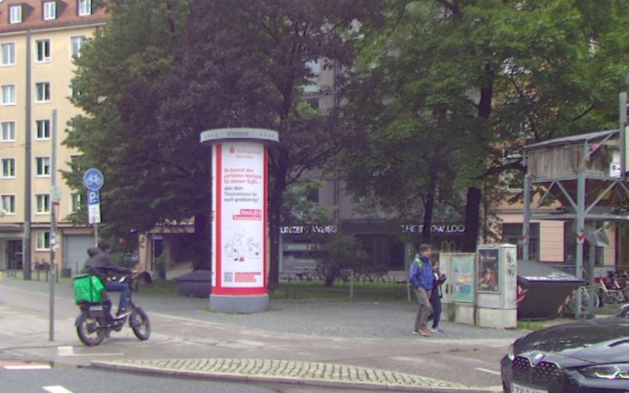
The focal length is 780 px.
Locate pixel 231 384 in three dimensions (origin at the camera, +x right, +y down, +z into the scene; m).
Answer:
(-0.97, 2.11, 8.90)

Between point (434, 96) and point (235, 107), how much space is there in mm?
6350

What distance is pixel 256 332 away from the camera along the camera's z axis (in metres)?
14.3

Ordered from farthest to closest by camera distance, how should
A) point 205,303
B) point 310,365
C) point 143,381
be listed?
point 205,303 > point 310,365 > point 143,381

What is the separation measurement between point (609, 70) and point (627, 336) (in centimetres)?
1618

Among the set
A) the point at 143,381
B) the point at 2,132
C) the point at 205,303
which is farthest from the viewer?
the point at 2,132

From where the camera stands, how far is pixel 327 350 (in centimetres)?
1226

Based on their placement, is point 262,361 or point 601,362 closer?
point 601,362

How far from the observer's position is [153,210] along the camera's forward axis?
25.5 m

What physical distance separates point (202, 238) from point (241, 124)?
6.30 meters

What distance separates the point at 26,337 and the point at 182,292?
10.8m

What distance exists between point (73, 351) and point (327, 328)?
212 inches

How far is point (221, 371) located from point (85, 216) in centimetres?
1847

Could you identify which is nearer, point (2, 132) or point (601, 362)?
point (601, 362)

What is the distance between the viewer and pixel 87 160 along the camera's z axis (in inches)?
996

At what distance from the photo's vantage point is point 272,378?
9.47m

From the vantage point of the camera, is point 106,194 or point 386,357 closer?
point 386,357

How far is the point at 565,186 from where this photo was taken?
20.3 meters

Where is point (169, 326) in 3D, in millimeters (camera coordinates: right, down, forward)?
(-2931, 2499, 15277)

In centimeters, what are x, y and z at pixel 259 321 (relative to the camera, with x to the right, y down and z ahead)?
(-119, 254, 1642)

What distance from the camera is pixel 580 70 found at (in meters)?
21.2

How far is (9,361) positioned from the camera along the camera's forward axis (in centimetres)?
1052

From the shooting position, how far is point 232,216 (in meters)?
18.6
